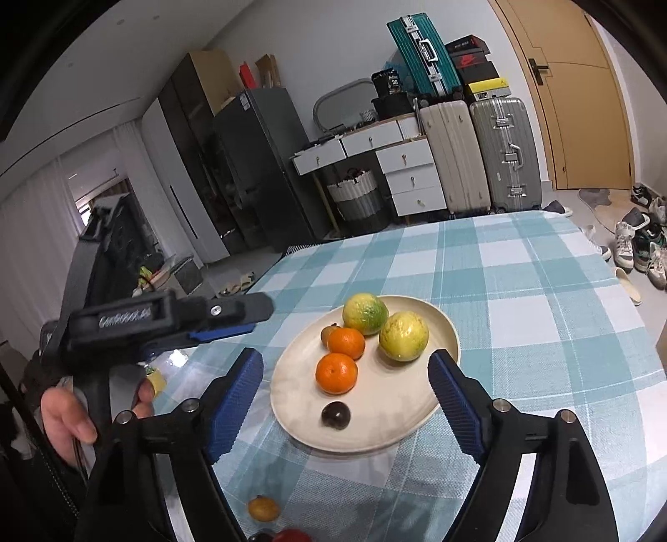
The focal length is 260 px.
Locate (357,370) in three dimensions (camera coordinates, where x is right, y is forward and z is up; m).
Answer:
(0.012, 0.263, -0.087)

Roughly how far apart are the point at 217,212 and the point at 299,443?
286.7 cm

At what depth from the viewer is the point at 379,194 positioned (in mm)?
1766

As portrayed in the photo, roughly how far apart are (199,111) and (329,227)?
1813 millimetres

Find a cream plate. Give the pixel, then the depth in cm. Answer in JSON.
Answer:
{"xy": [400, 421], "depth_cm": 19.5}

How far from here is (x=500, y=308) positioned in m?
0.257

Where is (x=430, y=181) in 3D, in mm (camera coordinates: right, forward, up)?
(532, 1462, 679)

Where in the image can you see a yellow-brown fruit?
(264, 509)

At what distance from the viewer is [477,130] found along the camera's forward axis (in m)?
1.122

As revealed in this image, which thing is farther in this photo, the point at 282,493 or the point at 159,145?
the point at 159,145

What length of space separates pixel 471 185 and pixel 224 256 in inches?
109.72

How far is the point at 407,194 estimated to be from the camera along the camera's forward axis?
5.207 ft

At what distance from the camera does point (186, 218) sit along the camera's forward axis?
2.742m

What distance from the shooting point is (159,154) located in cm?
224.4

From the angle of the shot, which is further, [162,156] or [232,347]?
[162,156]

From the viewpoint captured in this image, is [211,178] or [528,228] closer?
[528,228]

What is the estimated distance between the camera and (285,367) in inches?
11.19

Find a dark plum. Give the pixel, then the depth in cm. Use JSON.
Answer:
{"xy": [336, 415], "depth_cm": 20.5}

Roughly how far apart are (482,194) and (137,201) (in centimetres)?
368.0

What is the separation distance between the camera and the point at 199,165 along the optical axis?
2.178m

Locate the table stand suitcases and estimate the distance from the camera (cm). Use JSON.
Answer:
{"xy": [507, 154], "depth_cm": 110.3}
